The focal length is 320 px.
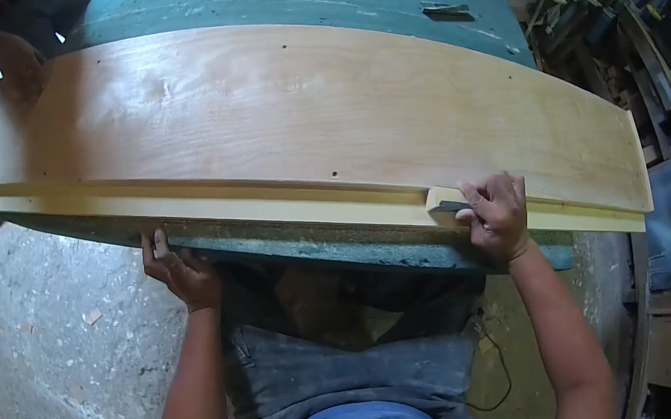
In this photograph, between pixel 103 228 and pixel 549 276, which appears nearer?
pixel 549 276

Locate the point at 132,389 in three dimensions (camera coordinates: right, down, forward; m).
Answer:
(-0.763, 0.681, 0.877)

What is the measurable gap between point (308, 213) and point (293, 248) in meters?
0.056

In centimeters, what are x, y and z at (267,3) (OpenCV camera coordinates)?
(-14.0, -45.1, 57.6)

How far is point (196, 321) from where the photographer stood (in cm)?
43.6

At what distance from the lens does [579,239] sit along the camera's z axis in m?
1.290

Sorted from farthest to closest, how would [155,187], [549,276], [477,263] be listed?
1. [477,263]
2. [155,187]
3. [549,276]

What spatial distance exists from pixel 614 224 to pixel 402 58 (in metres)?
0.615

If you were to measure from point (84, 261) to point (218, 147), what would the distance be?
1038mm

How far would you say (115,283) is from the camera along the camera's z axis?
0.978 meters

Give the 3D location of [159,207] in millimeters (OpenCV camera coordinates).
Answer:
(-258, -5, 416)

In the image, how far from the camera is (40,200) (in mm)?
373

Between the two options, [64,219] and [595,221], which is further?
[595,221]

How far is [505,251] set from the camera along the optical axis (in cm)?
41.6

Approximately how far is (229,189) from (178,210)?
0.085 m

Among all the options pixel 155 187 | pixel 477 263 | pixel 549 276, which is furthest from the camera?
pixel 477 263

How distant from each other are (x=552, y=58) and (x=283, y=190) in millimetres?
2062

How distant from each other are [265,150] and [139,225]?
23.1 cm

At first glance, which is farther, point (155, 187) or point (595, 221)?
point (595, 221)

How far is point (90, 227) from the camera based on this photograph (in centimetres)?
40.5

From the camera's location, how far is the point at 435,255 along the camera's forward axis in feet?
1.576

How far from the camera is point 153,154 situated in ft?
1.355

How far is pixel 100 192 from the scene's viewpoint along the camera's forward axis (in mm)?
395
